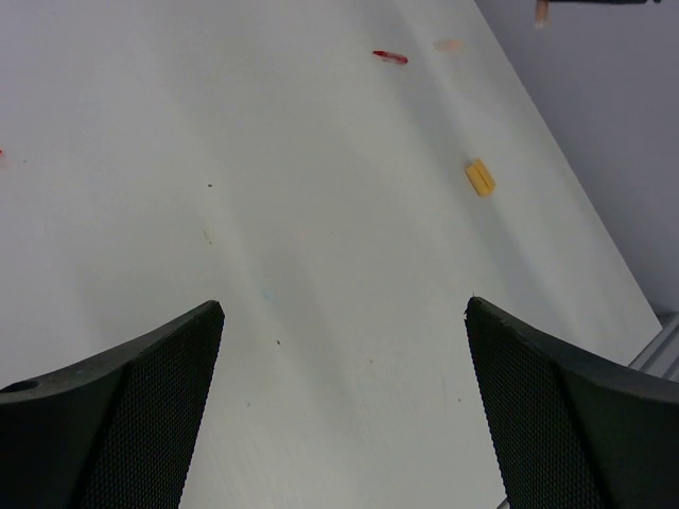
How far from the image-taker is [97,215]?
28.7 centimetres

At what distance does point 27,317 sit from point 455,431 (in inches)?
13.09

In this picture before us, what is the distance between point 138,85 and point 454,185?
0.339 m

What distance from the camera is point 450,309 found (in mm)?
414

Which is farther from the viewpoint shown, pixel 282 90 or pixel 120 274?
pixel 282 90

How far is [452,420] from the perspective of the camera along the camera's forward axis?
0.367 m

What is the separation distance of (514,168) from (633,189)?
241 millimetres

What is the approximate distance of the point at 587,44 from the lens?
646 mm

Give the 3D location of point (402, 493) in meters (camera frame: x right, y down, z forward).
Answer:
(0.044, 0.185, 0.320)

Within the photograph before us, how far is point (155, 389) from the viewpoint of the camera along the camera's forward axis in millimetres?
99

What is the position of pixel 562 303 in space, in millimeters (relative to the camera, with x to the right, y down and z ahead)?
(266, 59, 507)

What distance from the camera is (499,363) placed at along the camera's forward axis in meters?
0.117

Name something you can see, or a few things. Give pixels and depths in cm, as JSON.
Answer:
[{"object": "orange cap", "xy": [481, 177], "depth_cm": 49.6}]

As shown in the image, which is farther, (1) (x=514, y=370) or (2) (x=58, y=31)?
(2) (x=58, y=31)

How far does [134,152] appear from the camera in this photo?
0.317 meters

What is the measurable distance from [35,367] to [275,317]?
0.152 meters

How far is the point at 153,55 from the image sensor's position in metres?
0.356

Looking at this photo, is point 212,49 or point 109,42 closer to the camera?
point 109,42
